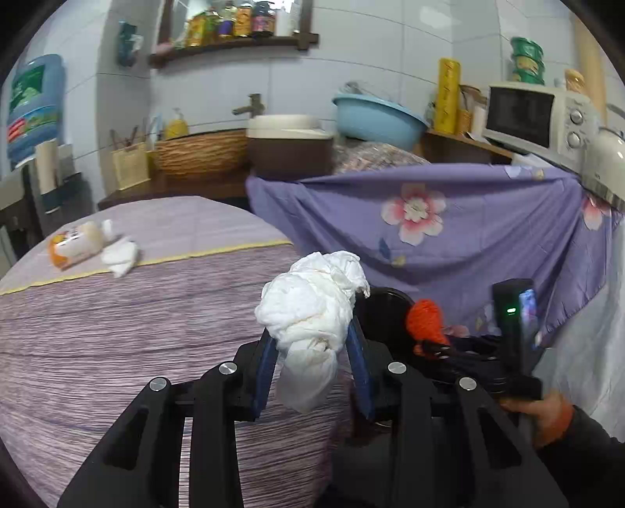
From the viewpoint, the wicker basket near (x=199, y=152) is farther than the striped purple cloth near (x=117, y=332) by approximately 15.3 inches.
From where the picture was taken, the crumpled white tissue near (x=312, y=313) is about 4.3 inches away.
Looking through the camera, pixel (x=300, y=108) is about 34.8 inches away.
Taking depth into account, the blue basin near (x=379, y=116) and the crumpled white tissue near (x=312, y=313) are 27.8 inches apart.
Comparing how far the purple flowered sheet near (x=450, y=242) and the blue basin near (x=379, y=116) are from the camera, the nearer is the purple flowered sheet.
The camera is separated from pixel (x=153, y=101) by 29.0 inches.
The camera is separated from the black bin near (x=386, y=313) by 21.4 inches.
